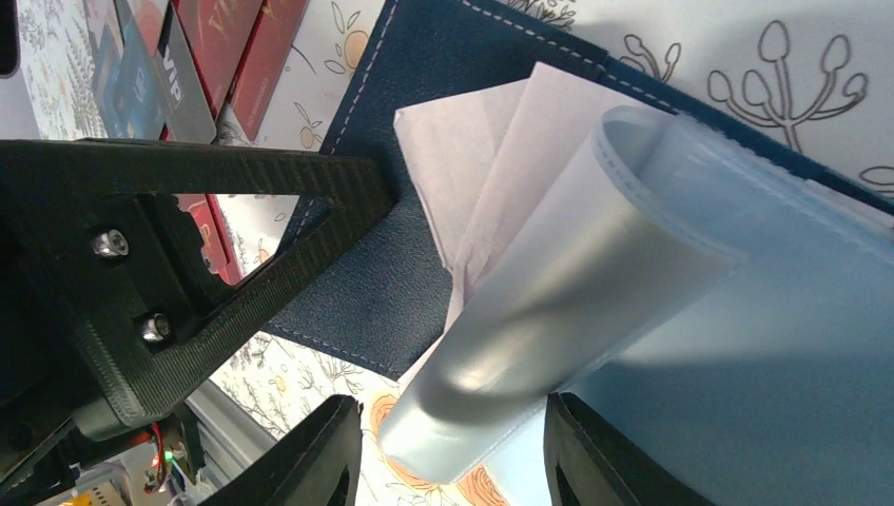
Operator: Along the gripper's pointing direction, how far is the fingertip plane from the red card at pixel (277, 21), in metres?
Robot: 0.109 metres
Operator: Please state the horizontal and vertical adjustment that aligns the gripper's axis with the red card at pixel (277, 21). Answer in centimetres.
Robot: Left 6.6 centimetres; up 7.9 centimetres
